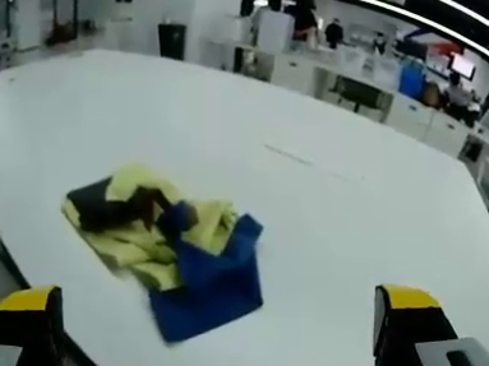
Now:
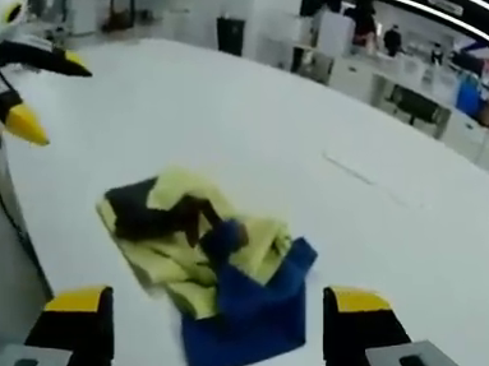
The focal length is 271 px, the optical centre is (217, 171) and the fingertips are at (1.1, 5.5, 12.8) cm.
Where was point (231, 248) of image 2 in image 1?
[182, 227]
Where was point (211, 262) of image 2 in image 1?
[168, 241]
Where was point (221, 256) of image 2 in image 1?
[175, 235]
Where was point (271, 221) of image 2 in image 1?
[217, 202]
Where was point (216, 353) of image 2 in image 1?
[184, 320]
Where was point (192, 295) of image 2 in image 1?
[155, 272]
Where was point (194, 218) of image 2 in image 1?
[149, 207]
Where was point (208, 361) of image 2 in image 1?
[178, 328]
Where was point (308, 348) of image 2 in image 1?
[266, 309]
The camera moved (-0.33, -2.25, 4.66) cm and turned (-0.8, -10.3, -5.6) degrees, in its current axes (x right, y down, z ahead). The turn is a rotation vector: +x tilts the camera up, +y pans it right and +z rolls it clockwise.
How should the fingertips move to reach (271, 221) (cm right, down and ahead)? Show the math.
Same point in image 1: (217, 202)
Lens distortion: too large to triangulate
Depth by eye ≈ 34.6 cm
Right of the camera ≈ 7.1 cm
Down from the camera ≈ 6.6 cm
From the fingertips = (right, down, depth) - fingertips = (7.1, 6.6, 34.6) - (1.1, 5.5, 12.8) = (6.0, 1.1, 21.8) cm
If I closed now, would that point be between the fingertips? no
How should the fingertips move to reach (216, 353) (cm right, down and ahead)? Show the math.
Same point in image 1: (184, 320)
Lens distortion: too large to triangulate
Depth by eye ≈ 22.5 cm
Right of the camera ≈ -0.1 cm
Down from the camera ≈ 18.2 cm
From the fingertips = (right, down, depth) - fingertips = (-0.1, 18.2, 22.5) - (1.1, 5.5, 12.8) = (-1.2, 12.7, 9.7) cm
If I closed now, would that point be between the fingertips? no
